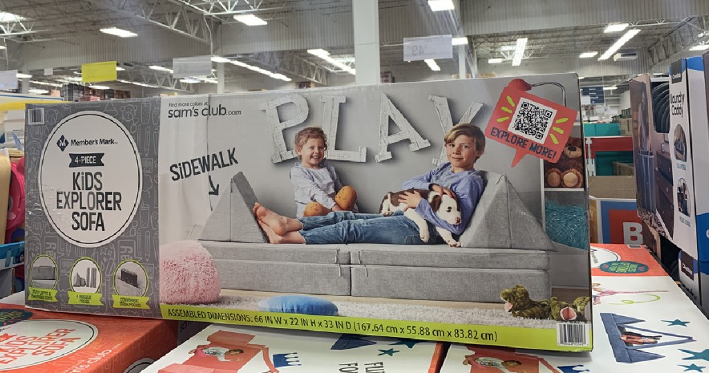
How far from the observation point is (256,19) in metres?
10.5

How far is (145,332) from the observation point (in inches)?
36.4

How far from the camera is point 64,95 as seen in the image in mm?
8609

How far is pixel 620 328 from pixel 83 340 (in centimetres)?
98

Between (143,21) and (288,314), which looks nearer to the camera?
(288,314)

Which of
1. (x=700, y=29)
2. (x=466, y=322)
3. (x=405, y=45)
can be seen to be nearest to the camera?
(x=466, y=322)

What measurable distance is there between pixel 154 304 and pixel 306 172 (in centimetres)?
43

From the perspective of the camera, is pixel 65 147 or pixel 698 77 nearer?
pixel 698 77

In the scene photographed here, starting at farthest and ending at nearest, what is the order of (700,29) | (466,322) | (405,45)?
(700,29)
(405,45)
(466,322)

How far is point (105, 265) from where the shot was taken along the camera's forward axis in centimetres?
99

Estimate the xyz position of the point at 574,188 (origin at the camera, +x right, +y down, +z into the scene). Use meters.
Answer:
(0.32, 0.00, 0.72)

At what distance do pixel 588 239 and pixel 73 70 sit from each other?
1530 cm

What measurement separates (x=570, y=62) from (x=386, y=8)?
18.0ft

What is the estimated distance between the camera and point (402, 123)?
787mm

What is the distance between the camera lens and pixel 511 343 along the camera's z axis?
0.77 meters

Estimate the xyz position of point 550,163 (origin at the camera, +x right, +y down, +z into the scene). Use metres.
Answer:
(0.29, -0.03, 0.73)

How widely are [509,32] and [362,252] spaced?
10461 millimetres

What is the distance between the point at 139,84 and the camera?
51.7 ft

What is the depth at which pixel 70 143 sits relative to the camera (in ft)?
3.27

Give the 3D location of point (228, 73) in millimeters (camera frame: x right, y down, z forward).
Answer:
(-3065, -2744, 11945)

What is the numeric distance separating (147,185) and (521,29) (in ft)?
33.7

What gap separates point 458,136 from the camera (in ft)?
2.49

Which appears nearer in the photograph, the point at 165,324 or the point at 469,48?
the point at 165,324
